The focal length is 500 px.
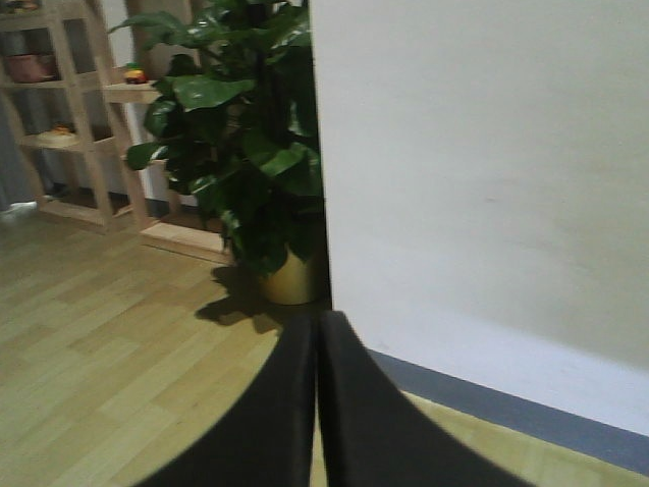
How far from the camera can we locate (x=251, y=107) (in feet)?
5.256

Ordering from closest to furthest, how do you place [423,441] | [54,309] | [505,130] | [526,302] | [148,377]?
[423,441] < [505,130] < [526,302] < [148,377] < [54,309]

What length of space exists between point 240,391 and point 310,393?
1536mm

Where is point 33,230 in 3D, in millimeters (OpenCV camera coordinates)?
(-1652, -73, 2857)

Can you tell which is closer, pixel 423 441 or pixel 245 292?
pixel 423 441

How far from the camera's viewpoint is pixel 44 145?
2.757 meters

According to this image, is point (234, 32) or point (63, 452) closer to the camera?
point (63, 452)

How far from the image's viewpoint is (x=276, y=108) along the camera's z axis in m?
1.611

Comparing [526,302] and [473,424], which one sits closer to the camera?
[526,302]

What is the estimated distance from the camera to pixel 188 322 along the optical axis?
191.4 centimetres

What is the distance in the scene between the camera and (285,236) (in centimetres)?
171.1

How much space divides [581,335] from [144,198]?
7.186 ft

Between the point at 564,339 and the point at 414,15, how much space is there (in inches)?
31.20

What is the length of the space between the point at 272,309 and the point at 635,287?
124.0 centimetres

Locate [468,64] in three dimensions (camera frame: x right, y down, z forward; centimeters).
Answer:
(29.5, -36.7, 103.5)

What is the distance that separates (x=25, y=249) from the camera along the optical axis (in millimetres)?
2629

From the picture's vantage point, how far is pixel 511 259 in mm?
1163

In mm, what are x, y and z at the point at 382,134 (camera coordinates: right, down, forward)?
(140, -261, 1207)

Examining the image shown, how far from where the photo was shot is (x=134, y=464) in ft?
4.345

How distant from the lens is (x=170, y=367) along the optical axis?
5.498ft

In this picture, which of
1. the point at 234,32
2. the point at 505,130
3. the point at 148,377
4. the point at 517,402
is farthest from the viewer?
the point at 148,377

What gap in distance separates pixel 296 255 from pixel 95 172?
58.32 inches

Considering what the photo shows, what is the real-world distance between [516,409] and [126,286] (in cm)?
161.7
